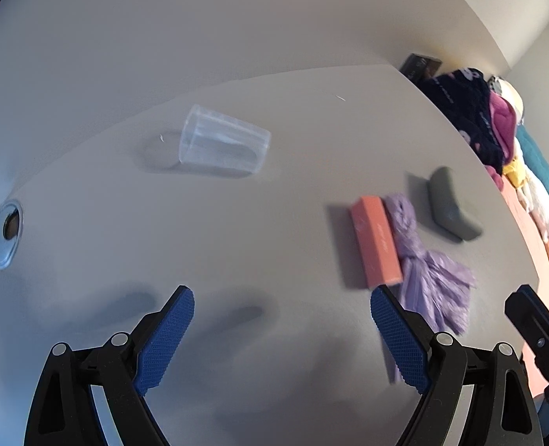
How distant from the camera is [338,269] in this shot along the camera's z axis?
6.30 inches

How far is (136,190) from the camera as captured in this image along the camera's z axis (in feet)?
0.498

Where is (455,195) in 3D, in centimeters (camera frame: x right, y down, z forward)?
(16.8, -2.7, 17.6)

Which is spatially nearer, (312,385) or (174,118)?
(312,385)

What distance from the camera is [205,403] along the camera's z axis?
10.9 cm

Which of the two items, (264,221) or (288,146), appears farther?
(288,146)

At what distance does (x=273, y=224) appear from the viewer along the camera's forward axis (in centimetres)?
16.3

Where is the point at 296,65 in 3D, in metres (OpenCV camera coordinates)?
(0.023, -0.185, 0.237)

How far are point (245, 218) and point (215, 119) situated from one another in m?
0.069

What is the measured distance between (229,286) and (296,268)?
45 millimetres

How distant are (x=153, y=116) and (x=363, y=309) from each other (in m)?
0.232

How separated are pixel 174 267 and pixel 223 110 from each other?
0.465ft

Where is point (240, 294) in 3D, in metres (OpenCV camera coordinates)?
(-0.021, 0.043, 0.141)

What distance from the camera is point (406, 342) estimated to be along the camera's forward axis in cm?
7.1

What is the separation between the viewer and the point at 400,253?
0.509 ft

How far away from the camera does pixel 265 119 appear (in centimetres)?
20.1

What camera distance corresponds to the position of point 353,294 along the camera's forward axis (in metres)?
0.155

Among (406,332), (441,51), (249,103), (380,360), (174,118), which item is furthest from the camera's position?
(441,51)

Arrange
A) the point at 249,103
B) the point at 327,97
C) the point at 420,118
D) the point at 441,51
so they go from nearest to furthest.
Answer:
the point at 249,103
the point at 327,97
the point at 420,118
the point at 441,51

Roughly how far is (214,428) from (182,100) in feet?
0.850

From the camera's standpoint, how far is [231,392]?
11.5 centimetres

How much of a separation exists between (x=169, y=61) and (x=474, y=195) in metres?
0.378

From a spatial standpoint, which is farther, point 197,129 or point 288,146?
point 288,146
